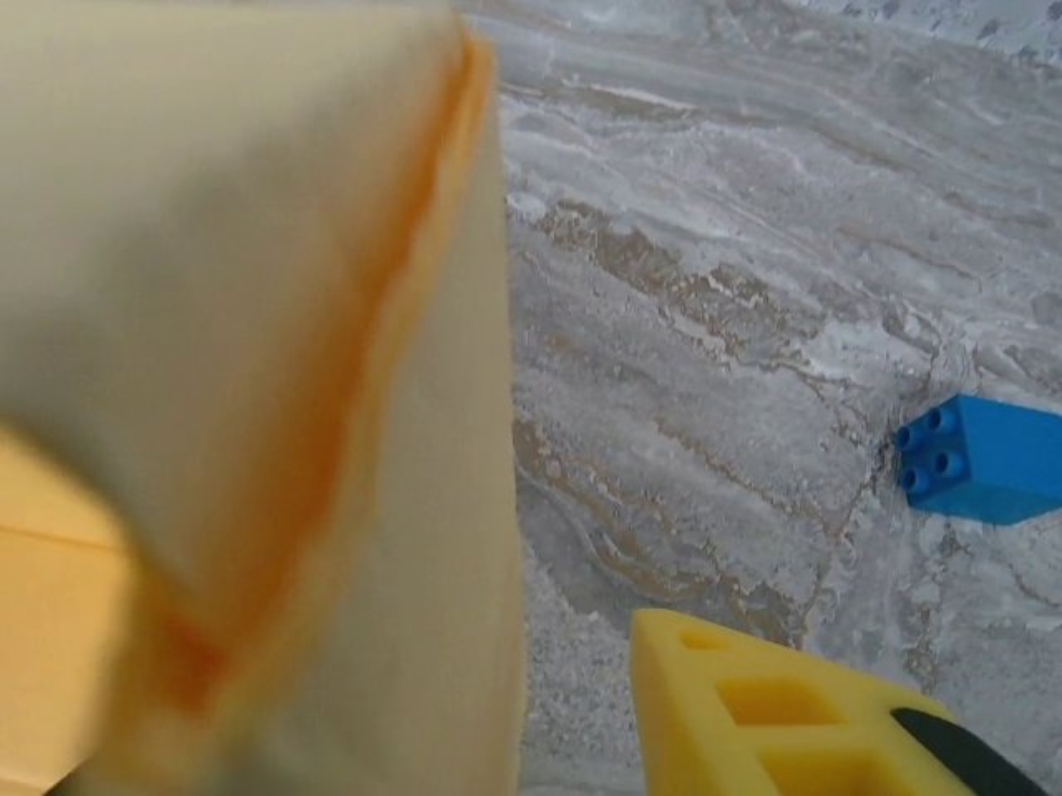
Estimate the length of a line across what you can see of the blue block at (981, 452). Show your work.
Actual span ≈ 4.1 cm
Opposite edges: (969, 517), (991, 401)
Apparent span = √((991 - 969)² + (517 - 401)²) = 118 px
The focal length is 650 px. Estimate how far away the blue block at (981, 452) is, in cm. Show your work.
Distance = focal length × actual span / apparent span = 650 × 4.1 / 118 = 22.6 cm
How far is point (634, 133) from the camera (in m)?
0.29
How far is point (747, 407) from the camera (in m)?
0.24
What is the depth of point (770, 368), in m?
0.25
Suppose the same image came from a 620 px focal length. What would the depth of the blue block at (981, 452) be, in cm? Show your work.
Distance = focal length × actual span / apparent span = 620 × 4.1 / 118 = 21.5 cm
